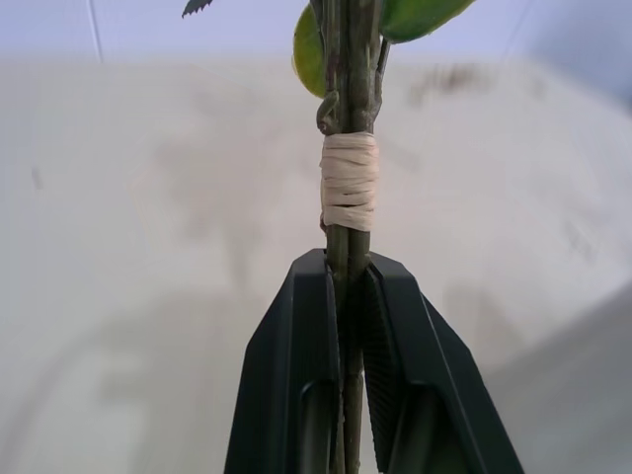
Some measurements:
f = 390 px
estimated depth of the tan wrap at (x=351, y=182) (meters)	0.085
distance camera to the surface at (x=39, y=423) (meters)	0.189
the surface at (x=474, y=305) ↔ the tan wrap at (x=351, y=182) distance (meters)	0.244
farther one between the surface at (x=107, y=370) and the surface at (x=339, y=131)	surface at (x=107, y=370)
